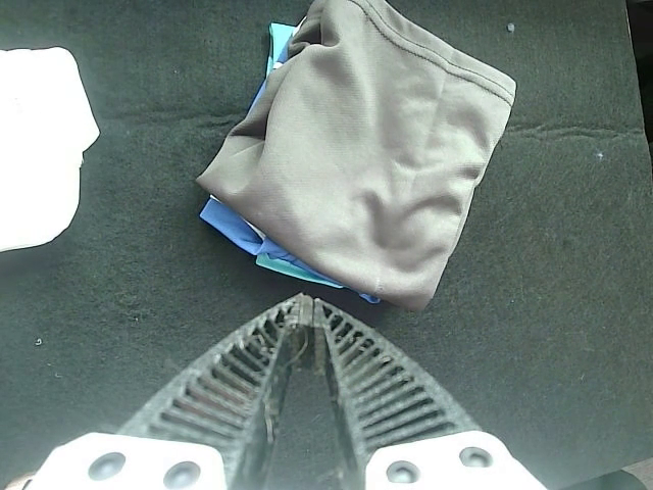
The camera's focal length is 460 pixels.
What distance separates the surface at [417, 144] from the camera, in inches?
11.8 in
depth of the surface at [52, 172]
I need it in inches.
10.0 in
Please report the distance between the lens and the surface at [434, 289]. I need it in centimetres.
29.5 cm
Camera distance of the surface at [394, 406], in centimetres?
9.1 cm
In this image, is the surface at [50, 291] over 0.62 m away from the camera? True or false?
False
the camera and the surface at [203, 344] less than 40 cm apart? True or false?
True
